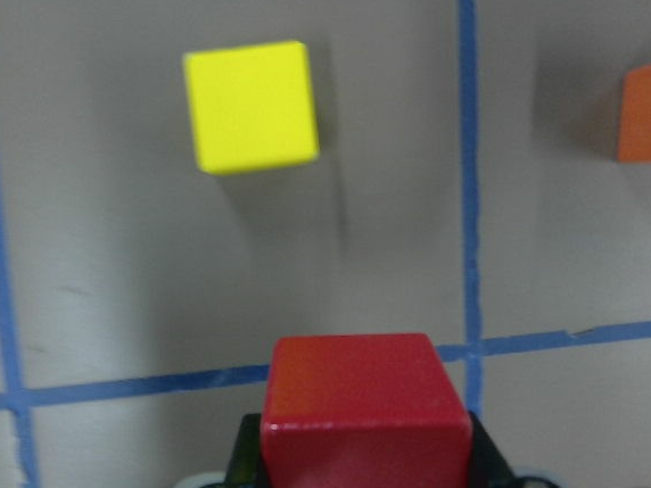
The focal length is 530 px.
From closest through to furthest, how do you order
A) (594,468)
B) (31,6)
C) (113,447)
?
1. (31,6)
2. (113,447)
3. (594,468)

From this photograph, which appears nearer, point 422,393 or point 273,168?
point 422,393

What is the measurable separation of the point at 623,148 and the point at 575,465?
0.183m

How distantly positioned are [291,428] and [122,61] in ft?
0.693

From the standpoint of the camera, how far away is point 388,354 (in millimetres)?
154

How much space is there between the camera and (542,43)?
0.282 meters

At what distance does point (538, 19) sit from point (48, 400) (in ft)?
1.065

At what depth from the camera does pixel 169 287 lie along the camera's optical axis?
0.892ft

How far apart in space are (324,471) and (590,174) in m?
0.239

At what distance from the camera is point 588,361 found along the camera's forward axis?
0.991 feet

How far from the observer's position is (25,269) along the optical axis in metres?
0.263

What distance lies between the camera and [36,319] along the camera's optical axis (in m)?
0.266

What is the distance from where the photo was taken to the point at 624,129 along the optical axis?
0.287m

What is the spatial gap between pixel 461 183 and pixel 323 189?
0.243ft

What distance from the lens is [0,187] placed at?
258 mm

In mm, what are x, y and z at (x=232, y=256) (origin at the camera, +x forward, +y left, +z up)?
(274, 48, -7)

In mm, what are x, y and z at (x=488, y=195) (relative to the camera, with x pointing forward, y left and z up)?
(286, -88, 26)

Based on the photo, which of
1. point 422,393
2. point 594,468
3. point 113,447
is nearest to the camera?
point 422,393

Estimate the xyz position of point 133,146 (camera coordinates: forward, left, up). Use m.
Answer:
(0.263, 0.096, 0.049)

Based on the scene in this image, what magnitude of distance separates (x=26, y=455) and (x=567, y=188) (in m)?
0.322

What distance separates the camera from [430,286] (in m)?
0.287

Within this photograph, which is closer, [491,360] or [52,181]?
[52,181]

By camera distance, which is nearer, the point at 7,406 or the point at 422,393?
the point at 422,393
